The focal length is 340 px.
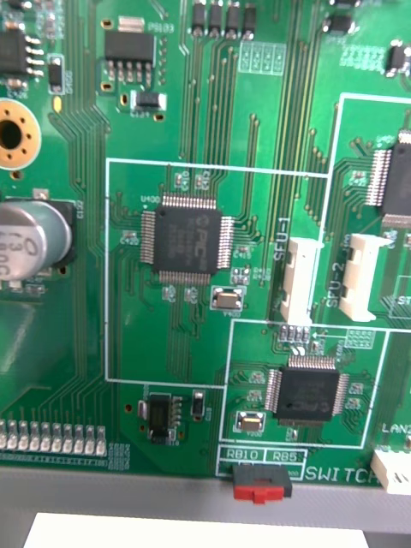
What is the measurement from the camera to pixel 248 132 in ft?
0.156

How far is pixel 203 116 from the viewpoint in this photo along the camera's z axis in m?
0.047

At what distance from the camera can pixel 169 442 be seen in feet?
0.198

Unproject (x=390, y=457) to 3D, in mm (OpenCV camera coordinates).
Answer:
(34, 33, 60)

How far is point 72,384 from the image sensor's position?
0.057 metres

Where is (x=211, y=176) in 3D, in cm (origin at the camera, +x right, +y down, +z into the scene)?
(0.2, -1.4, 4.9)

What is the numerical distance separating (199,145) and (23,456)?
0.063m

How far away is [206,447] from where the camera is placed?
0.199 feet

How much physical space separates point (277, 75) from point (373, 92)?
0.045ft

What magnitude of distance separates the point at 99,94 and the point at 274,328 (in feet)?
0.143

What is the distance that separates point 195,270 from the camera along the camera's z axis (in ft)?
0.170

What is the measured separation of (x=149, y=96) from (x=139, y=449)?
58mm

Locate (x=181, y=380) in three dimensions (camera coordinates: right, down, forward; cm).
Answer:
(-0.3, 1.8, 5.7)

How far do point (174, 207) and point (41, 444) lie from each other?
0.159 ft

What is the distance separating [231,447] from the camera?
0.061 metres

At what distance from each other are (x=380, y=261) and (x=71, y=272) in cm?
4.8

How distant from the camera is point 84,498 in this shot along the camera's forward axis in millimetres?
64

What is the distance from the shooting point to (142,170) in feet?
0.161
